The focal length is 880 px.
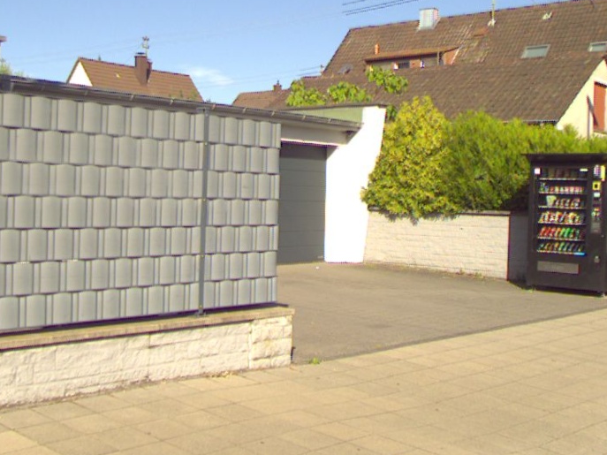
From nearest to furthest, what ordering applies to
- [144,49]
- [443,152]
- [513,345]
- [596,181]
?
1. [513,345]
2. [596,181]
3. [443,152]
4. [144,49]

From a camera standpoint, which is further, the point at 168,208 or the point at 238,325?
the point at 238,325

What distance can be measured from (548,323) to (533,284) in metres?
3.86

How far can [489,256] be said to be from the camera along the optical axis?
50.1 feet

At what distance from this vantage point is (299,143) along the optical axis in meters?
15.8

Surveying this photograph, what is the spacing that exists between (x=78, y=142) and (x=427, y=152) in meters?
11.1

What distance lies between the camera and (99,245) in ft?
18.7

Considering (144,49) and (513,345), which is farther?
(144,49)

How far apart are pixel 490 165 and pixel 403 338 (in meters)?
7.24

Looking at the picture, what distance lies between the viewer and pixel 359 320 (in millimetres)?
9408

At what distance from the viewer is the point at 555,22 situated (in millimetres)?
42328

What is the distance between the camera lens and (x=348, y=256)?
1665cm

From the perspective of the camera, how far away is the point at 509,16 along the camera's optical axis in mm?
45085

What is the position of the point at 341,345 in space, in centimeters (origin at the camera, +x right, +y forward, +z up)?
(32, 802, -101)

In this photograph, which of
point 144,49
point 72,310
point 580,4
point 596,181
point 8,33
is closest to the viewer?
point 72,310

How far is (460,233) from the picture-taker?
51.0ft

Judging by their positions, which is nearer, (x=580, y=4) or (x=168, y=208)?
(x=168, y=208)

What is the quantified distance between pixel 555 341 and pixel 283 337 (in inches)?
131

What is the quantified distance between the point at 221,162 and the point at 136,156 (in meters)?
0.81

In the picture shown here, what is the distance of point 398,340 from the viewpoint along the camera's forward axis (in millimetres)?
8400

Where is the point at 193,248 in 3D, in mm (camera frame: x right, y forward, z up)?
(-807, 6365, -147)

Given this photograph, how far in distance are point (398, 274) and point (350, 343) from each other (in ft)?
20.8

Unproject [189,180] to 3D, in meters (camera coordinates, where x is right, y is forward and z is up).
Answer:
(-0.84, 6.32, 0.33)
